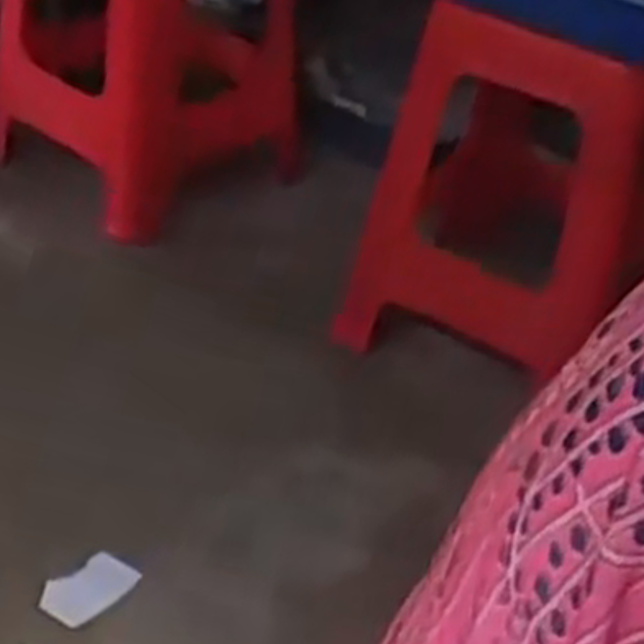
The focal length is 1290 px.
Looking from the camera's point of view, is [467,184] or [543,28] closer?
[543,28]

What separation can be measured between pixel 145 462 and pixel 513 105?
2.347ft

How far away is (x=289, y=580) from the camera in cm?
136.9

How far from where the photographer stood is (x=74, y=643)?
127.4 cm

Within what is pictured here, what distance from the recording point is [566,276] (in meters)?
1.686

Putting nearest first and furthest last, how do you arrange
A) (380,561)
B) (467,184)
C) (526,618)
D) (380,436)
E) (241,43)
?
1. (526,618)
2. (380,561)
3. (380,436)
4. (467,184)
5. (241,43)

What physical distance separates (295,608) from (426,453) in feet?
1.013

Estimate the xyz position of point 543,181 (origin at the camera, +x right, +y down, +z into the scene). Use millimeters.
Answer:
(329, -209, 1915)

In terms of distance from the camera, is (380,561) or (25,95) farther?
(25,95)

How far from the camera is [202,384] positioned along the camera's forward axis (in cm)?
156.5

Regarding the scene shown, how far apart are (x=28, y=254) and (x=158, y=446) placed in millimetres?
580

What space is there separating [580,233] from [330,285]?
0.639m

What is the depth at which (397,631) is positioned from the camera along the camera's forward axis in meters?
0.324

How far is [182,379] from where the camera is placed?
61.37 inches

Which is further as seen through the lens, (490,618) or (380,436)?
(380,436)

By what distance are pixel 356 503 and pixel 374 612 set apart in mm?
165

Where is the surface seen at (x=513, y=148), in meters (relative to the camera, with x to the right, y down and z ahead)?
(0.275, -0.249, 1.847)

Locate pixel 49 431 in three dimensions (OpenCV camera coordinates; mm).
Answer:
(-307, 124, 1459)

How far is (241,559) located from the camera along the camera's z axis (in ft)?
4.539

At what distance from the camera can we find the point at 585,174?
159.6 centimetres

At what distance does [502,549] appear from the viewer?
9.96 inches

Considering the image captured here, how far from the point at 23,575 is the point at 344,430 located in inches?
16.73

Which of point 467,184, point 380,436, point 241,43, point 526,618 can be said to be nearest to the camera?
point 526,618
